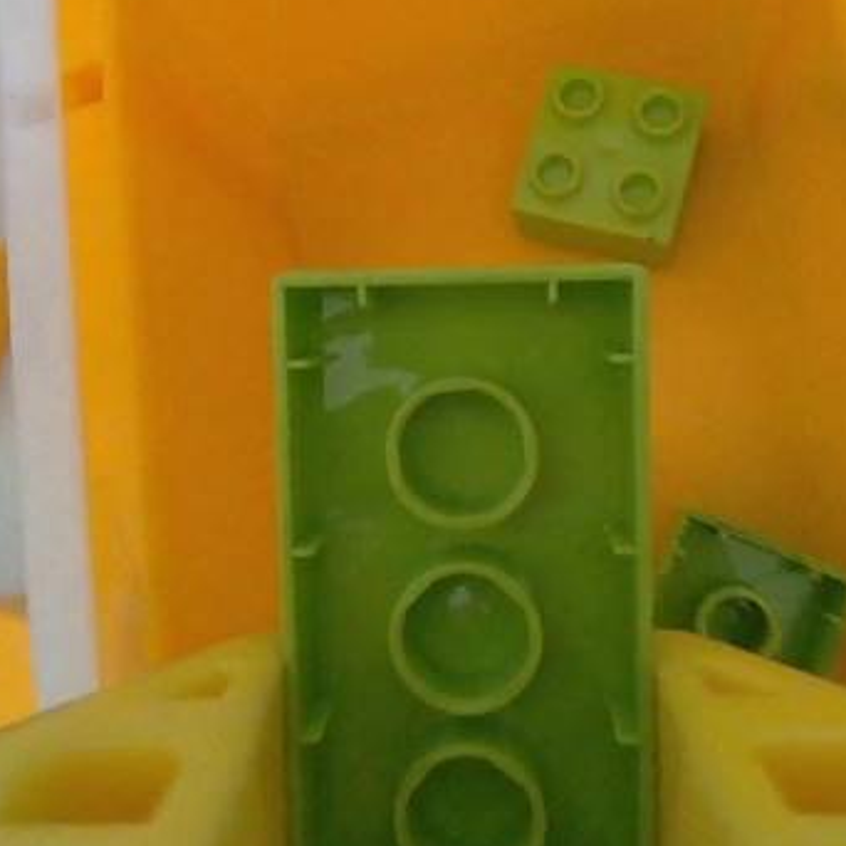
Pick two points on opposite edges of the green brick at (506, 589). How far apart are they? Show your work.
Physical size ≈ 3.1 cm
Edge pixels: (284, 595), (648, 586)
Size in the image = √((648 - 284)² + (595 - 586)²) = 364 px
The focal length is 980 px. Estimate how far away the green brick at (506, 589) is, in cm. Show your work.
Distance = focal length · physical size / size in the image = 980 · 3.1 / 364 = 8.3 cm
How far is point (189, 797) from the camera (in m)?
0.062
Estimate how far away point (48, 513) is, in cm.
13.2
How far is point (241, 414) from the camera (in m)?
0.162
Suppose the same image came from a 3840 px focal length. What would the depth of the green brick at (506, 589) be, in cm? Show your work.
Distance = focal length · physical size / size in the image = 3840 · 3.1 / 364 = 32.7 cm
